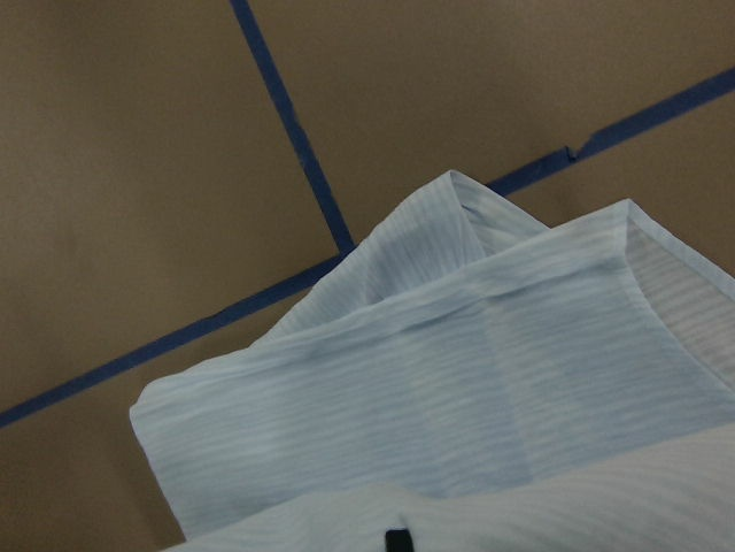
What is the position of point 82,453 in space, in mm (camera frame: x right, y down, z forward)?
(-190, 118, 350)

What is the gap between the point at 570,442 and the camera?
26.3cm

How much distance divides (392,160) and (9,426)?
32.2 centimetres

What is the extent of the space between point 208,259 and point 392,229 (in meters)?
0.12

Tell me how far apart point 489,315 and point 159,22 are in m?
0.26

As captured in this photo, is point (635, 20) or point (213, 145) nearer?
point (635, 20)

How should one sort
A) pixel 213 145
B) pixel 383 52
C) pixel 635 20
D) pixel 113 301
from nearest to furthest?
pixel 635 20 < pixel 383 52 < pixel 213 145 < pixel 113 301

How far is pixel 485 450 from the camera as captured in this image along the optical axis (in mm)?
274

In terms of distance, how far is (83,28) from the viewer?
13.24 inches

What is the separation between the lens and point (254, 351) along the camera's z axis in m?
0.31

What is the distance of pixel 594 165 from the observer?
25.3 centimetres

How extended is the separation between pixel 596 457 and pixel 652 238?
10.9cm

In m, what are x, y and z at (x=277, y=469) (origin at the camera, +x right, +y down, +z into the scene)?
(-0.053, 0.113, 0.308)

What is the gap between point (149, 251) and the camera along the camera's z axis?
1.077 ft

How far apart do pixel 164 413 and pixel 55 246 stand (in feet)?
0.44

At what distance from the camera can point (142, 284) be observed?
33.1 centimetres

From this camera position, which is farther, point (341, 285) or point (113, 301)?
point (113, 301)

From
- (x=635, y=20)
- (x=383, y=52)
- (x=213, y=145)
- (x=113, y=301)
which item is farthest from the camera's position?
(x=113, y=301)

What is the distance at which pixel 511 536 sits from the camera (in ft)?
0.58

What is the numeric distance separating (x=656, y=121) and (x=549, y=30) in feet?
0.22

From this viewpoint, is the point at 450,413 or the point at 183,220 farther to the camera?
the point at 183,220

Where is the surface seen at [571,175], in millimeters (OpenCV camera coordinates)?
(98, -48, 257)

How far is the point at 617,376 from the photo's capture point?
0.835ft
